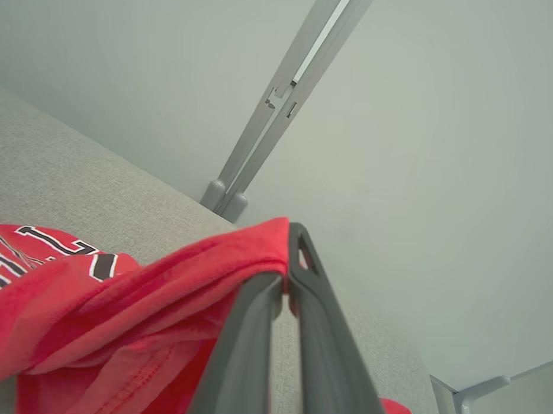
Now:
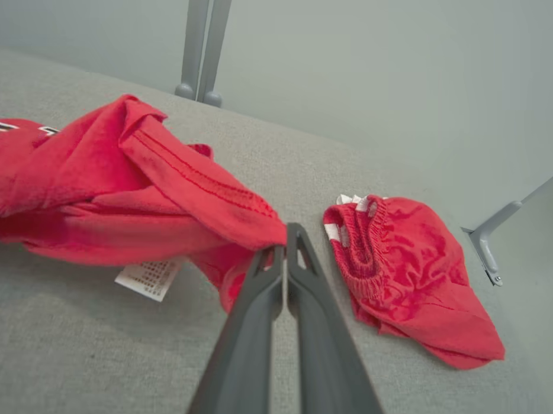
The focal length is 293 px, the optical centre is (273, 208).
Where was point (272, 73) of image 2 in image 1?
[300, 195]
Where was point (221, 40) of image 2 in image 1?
[264, 157]
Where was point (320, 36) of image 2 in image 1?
[352, 180]
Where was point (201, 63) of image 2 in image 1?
[239, 168]
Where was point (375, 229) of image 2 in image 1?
out of view
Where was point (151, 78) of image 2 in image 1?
[191, 166]
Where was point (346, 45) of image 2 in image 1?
[373, 193]
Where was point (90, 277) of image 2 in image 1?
out of view
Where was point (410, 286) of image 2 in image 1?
out of view
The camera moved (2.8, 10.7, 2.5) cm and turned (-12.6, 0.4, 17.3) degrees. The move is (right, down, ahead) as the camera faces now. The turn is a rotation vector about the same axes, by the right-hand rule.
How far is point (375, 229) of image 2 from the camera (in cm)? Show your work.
Match in image 1: out of view, so can't triangulate
Estimated depth ~ 28.6 cm
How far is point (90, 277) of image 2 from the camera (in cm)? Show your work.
Match in image 1: out of view, so can't triangulate
Estimated depth ~ 20.2 cm
